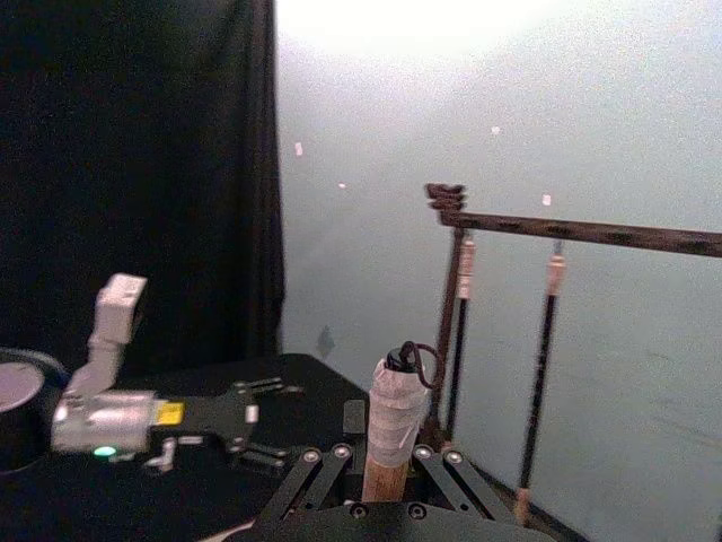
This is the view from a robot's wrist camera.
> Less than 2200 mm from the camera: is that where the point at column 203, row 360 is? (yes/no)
Yes.
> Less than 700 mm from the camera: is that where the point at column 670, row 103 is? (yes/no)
Yes.
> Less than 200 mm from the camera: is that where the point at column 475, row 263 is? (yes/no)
No.
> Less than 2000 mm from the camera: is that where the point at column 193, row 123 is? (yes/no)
Yes.
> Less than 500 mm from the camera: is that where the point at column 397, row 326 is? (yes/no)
No.
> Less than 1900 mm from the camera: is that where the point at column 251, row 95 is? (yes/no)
Yes.
